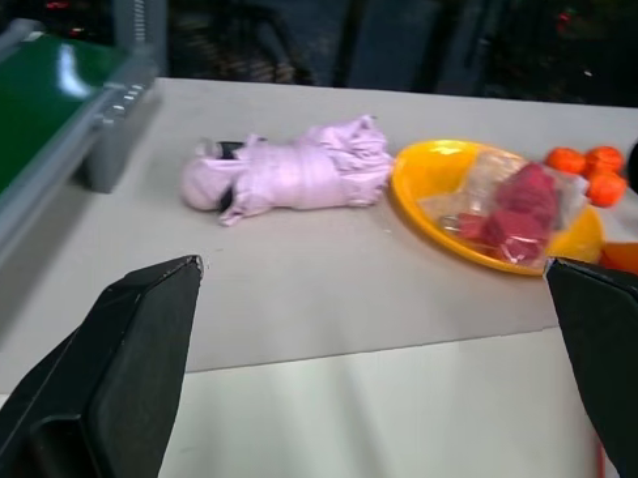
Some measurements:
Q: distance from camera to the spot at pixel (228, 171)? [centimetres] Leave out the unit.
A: 38.0
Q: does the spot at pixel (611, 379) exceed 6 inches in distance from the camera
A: no
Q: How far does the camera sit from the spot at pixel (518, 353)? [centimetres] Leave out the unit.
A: 34.3
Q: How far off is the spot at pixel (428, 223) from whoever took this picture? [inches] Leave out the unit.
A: 16.3
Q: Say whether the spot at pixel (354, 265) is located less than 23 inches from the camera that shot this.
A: yes
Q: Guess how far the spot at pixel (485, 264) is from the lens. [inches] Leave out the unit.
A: 15.5
